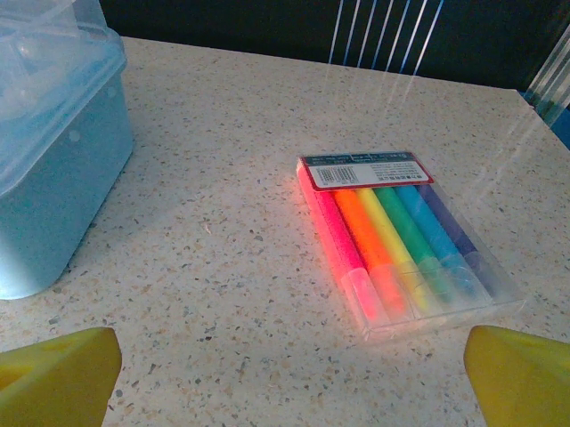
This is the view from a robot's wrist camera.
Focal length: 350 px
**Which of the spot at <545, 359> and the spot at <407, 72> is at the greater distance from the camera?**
the spot at <407, 72>

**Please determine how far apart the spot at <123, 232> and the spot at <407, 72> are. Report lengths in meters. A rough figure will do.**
0.40 metres

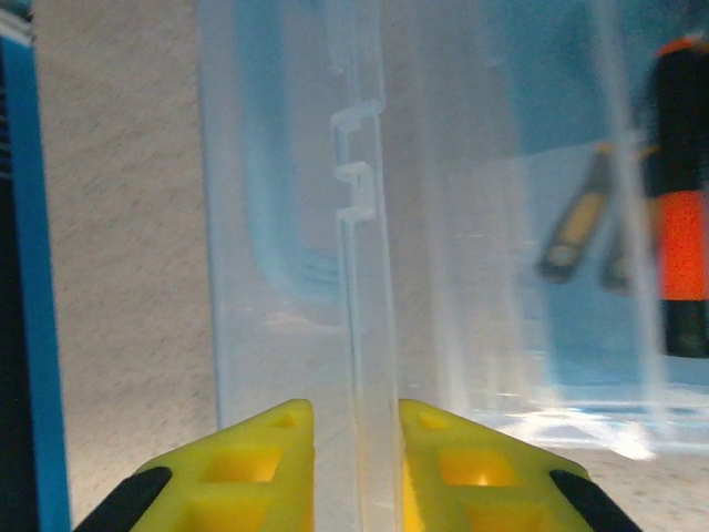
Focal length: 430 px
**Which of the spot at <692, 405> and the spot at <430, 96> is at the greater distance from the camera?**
the spot at <430, 96>

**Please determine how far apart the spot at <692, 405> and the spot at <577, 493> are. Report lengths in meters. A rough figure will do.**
0.24 metres

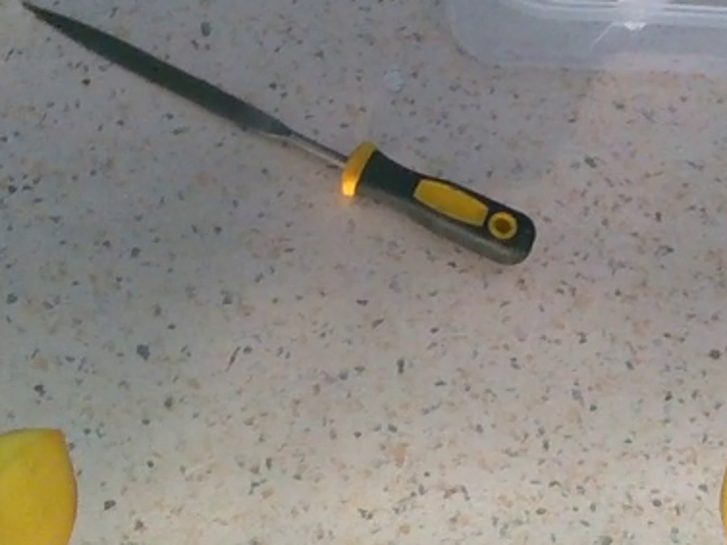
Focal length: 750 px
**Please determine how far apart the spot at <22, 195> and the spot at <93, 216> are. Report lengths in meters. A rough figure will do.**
0.02 metres

